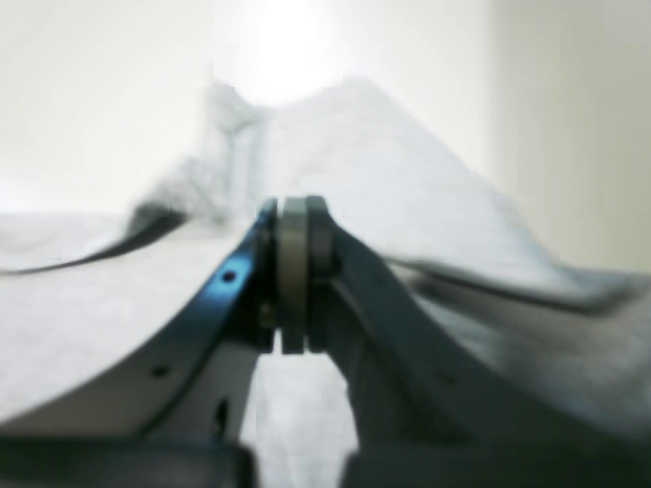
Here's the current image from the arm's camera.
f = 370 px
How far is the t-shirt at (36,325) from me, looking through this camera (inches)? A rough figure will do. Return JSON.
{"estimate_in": 8}
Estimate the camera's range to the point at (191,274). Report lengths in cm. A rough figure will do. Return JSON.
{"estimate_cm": 20}
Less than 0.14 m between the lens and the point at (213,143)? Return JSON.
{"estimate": false}
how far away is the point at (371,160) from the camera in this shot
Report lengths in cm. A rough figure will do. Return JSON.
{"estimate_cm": 22}
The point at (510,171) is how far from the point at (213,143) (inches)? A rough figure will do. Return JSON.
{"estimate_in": 7}
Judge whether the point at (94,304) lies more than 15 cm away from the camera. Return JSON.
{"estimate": true}
